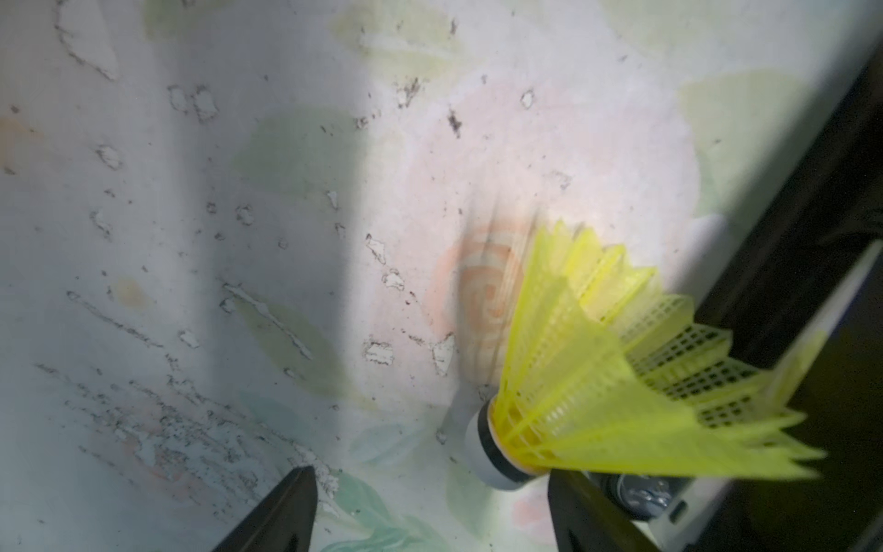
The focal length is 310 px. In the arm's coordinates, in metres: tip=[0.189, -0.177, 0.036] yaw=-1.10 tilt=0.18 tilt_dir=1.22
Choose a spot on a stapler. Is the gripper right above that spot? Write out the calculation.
Stapler: pixel (788, 287)
Going straight down, the gripper lands at: (440, 408)
Offset right in the picture ≈ 0.101 m
Offset up in the picture ≈ 0.051 m
Picture right, in the arm's axes = (cos(yaw), sin(yaw)) = (cos(-1.10), sin(-1.10)) = (0.454, -0.891)
Picture up, in the arm's axes = (-sin(yaw), cos(yaw)) = (0.891, 0.454)
Move = offset right × picture right + offset up × picture up = 0.101 × (0.454, -0.891) + 0.051 × (0.891, 0.454) = (0.091, -0.067) m
Goal = tip + move = (0.189, -0.177) + (0.091, -0.067) = (0.280, -0.244) m
Length of the move = √(0.091² + (-0.067)²) = 0.113 m
Lined up (within 0.02 m)? 0.113 ≥ 0.02, so no
